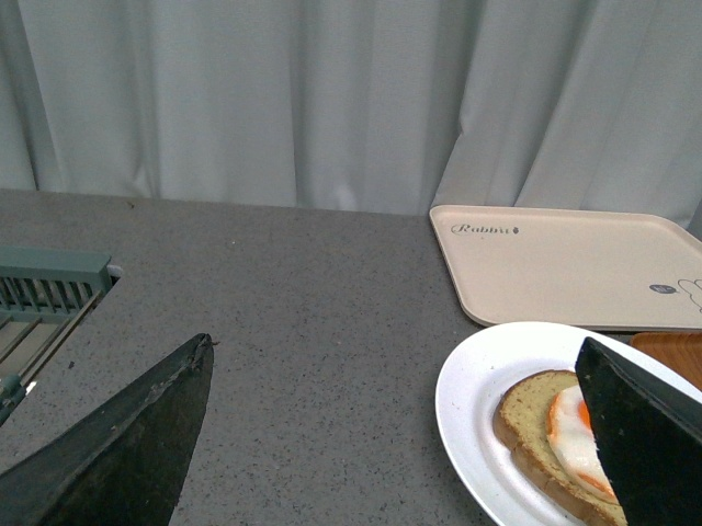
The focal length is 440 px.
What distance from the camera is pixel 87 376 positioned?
377 mm

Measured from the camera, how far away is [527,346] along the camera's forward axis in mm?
400

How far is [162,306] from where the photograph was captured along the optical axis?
461 millimetres

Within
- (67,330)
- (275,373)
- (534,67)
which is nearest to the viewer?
(275,373)

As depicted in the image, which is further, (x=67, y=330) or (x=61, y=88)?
(x=61, y=88)

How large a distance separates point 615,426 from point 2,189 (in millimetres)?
848

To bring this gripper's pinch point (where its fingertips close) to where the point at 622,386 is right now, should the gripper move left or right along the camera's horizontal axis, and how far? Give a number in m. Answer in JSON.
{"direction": "right", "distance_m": 0.042}

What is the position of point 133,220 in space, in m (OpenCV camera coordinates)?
(-0.308, -0.069, 0.615)

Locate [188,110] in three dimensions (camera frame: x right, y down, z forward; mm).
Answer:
(-221, -215, 587)

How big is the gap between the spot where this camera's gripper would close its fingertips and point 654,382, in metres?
0.05

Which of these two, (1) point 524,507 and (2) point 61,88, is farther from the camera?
(2) point 61,88

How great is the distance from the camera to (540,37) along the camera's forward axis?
53.4 cm

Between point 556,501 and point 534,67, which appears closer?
point 556,501

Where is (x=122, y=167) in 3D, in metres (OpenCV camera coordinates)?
(-0.341, -0.152, 0.646)

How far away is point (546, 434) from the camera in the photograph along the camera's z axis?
0.982 feet

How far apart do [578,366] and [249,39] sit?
1.855 ft

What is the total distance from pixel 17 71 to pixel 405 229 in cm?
56.9

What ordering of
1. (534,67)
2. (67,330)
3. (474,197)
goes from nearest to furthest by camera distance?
(67,330) < (534,67) < (474,197)

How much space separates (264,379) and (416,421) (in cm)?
13.4

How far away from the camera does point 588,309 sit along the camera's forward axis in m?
0.50

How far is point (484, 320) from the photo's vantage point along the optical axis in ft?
1.49

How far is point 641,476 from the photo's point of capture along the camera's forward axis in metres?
0.08

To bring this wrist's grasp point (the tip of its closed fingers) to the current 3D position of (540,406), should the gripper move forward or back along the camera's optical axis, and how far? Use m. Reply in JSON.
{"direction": "forward", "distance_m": 0.205}

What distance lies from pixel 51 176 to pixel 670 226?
0.96 m

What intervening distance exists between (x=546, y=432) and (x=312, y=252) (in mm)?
353

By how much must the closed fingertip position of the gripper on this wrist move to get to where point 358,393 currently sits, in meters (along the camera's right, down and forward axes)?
(-0.003, 0.085, 0.272)

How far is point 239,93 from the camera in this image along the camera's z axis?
57.5cm
